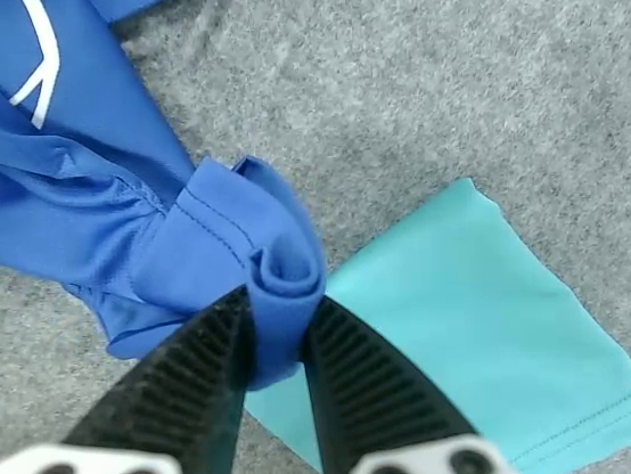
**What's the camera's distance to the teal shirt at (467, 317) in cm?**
24.3

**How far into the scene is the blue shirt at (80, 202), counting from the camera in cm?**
18.5

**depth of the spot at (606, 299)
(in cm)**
27.2

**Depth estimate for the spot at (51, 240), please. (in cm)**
18.9

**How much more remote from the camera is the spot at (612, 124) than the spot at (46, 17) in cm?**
6.8

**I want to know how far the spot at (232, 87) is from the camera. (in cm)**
20.8

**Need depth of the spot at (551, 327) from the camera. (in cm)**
25.0

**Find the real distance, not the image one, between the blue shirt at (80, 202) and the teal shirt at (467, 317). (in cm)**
17.3

